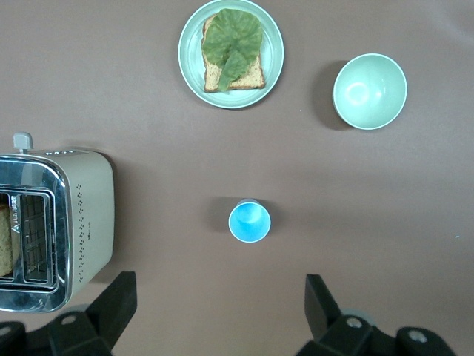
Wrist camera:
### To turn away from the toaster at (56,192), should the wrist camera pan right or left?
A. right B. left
A

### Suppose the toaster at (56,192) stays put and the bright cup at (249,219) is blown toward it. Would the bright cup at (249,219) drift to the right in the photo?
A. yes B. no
B

